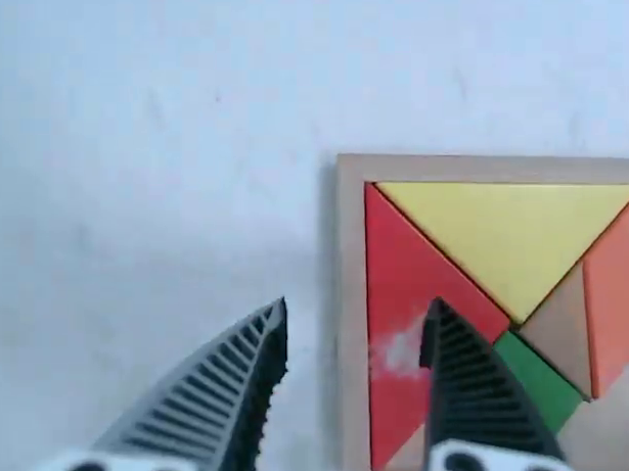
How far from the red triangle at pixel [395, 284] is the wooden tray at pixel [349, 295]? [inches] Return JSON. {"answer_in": 0.6}
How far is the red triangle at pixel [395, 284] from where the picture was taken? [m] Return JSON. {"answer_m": 0.156}
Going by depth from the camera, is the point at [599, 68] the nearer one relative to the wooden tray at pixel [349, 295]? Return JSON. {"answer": false}
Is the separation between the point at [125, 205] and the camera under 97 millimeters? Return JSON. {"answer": false}
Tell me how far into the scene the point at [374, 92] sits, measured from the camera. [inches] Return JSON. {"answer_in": 6.9}
